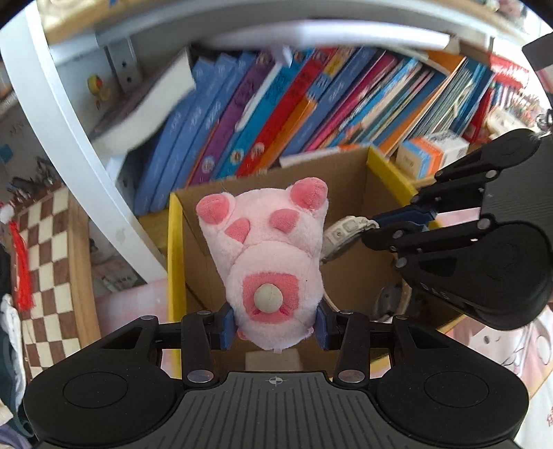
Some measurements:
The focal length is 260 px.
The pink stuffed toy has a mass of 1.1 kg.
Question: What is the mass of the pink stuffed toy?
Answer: 1.1 kg

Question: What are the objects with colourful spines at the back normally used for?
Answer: They are books, which are normally used for reading.

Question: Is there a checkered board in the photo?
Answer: Yes, there is a checkered board at the left side.

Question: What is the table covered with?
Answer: A floral-patterned cloth

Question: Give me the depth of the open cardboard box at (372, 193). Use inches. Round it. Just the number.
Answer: 12

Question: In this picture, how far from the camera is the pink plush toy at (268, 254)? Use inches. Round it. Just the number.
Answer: 5

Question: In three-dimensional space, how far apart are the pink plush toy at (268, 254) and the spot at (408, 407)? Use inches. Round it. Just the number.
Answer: 4

